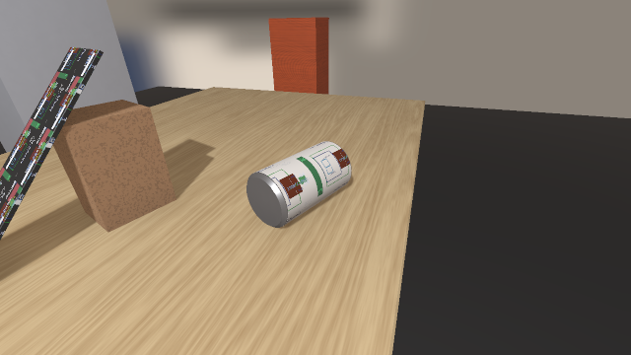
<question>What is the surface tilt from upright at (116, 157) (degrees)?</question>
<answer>0°</answer>
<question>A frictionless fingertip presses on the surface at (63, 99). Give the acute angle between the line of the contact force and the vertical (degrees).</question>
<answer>48°</answer>
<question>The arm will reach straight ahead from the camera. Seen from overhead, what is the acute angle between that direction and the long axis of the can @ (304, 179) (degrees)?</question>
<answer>42°</answer>
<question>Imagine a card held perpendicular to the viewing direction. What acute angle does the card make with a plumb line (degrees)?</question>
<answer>29°</answer>
